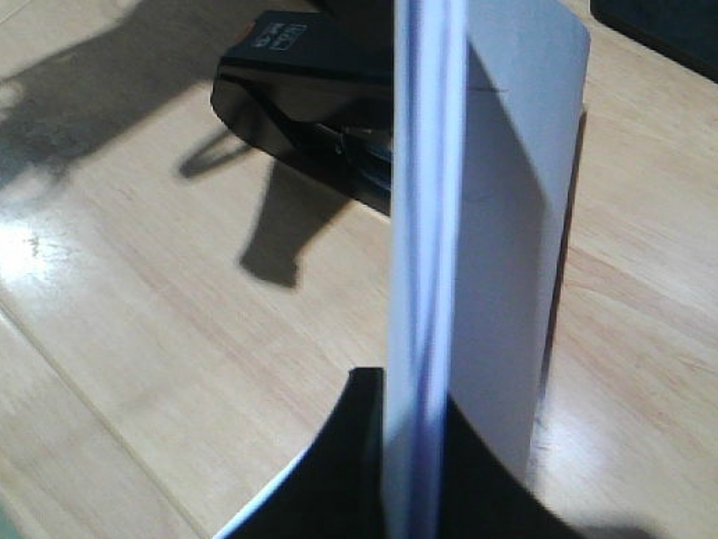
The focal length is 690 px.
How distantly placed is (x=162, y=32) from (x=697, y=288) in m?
0.30

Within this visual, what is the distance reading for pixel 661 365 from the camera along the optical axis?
250mm

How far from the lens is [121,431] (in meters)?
0.29

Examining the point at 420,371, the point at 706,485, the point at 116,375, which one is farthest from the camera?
the point at 116,375

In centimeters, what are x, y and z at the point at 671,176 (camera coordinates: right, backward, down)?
(12.7, -27.5, -3.8)

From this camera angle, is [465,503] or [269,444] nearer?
[465,503]

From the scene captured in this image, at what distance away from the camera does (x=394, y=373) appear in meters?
0.10

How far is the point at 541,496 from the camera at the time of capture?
0.23m

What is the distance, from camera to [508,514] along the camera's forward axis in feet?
0.24

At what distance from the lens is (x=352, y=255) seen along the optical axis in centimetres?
29.6

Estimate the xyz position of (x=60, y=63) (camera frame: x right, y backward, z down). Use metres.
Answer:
(-0.163, -0.387, -0.114)

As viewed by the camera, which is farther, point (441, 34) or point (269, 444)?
point (269, 444)

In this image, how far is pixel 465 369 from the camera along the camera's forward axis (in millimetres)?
173

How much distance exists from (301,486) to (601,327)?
0.672 feet

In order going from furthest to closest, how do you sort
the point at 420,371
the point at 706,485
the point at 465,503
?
the point at 706,485, the point at 420,371, the point at 465,503

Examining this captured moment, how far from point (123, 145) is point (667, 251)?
0.26m

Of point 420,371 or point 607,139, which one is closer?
point 420,371

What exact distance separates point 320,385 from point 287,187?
0.10 m

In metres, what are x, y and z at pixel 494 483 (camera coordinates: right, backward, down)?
(0.016, -0.081, 0.025)

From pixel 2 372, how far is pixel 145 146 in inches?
4.81

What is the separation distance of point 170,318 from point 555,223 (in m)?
0.17

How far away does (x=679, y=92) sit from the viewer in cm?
28.5

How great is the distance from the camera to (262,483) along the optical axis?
260 millimetres
